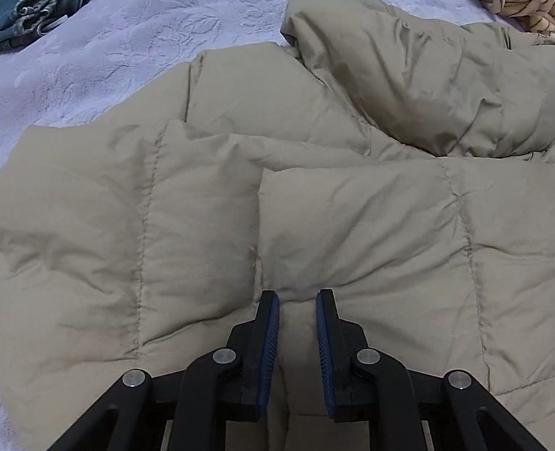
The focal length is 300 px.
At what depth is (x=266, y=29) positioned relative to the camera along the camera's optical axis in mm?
204

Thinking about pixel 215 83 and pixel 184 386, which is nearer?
pixel 184 386

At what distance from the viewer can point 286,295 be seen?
109 mm

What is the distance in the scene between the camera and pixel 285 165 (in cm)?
12.2

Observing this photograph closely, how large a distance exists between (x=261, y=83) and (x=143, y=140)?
0.210 feet

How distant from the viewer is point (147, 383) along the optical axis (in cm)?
6.6

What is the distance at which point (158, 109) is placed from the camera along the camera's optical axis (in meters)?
0.132

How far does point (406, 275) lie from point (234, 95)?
113 millimetres

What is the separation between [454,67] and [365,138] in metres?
0.076

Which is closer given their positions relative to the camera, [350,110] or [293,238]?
[293,238]

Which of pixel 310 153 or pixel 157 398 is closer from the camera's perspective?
pixel 157 398

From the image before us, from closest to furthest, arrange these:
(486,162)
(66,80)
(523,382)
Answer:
1. (523,382)
2. (486,162)
3. (66,80)

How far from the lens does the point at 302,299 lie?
0.358 feet

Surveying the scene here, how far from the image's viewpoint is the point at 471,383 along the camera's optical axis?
0.190 feet

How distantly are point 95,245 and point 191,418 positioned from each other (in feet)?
0.270

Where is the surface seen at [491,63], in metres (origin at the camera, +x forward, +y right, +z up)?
(0.140, 0.143, 0.111)

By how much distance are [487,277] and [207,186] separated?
0.408 ft

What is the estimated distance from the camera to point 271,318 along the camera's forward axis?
0.095 m

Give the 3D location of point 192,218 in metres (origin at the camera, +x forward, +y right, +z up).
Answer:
(0.110, -0.032, 0.003)

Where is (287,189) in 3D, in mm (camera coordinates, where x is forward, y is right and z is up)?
(115, 4, 14)

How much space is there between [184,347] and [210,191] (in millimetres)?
59

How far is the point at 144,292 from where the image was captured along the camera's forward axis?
10.2 centimetres

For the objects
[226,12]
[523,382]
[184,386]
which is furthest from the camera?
[226,12]
